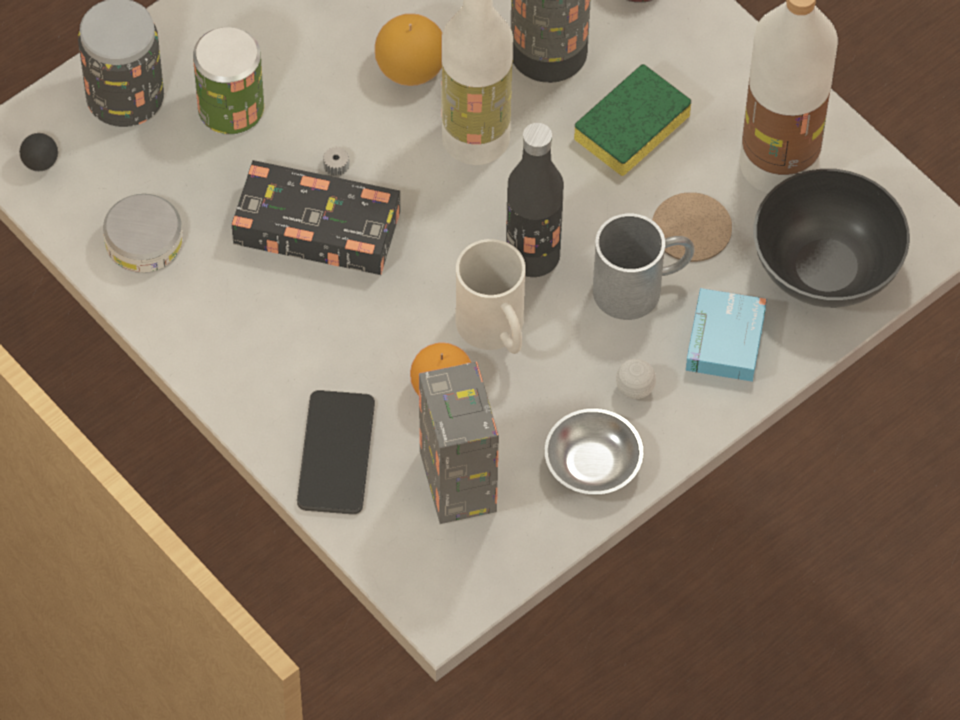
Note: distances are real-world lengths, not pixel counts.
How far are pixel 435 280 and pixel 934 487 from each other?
3.446 ft

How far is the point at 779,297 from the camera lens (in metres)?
4.22

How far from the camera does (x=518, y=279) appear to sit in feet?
13.64

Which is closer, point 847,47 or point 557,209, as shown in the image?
point 557,209

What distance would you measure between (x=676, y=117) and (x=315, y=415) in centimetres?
54.1

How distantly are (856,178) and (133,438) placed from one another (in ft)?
4.03

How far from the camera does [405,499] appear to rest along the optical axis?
4088 mm

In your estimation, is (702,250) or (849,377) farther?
(849,377)

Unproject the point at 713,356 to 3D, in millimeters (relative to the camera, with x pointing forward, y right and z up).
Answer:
(4151, 249, 4)

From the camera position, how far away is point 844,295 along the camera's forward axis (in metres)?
4.21

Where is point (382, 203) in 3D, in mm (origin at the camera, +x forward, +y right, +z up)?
(4228, -106, 170)

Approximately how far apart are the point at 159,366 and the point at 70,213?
22.1 cm

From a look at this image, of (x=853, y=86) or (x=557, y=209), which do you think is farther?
(x=853, y=86)

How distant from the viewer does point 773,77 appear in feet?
13.48

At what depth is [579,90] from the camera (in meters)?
4.36

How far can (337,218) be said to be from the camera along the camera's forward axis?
4.22 m

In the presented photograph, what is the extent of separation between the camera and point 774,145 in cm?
420.9

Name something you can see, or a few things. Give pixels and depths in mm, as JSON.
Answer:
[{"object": "bowl", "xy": [831, 237], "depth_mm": 4255}, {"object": "can", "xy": [143, 233], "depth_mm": 4214}]
